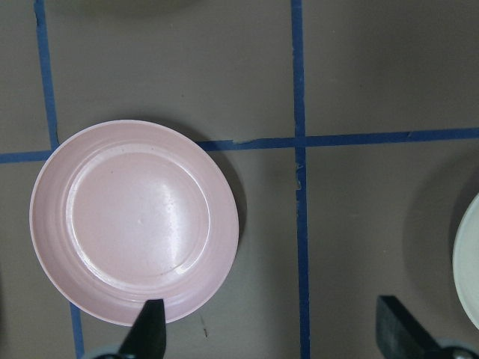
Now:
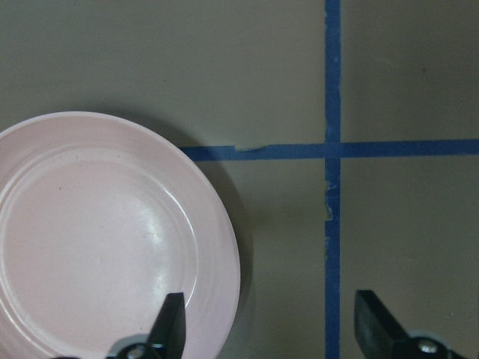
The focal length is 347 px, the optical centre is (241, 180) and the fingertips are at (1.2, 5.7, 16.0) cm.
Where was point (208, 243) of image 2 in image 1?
[217, 208]
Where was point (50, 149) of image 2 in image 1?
[104, 145]
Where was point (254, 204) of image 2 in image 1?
[247, 180]
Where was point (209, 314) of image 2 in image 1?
[218, 257]
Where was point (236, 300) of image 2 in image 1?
[236, 246]
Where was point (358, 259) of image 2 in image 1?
[321, 217]
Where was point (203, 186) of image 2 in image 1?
[212, 168]
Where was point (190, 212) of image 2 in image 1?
[203, 186]
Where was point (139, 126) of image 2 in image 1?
[167, 128]
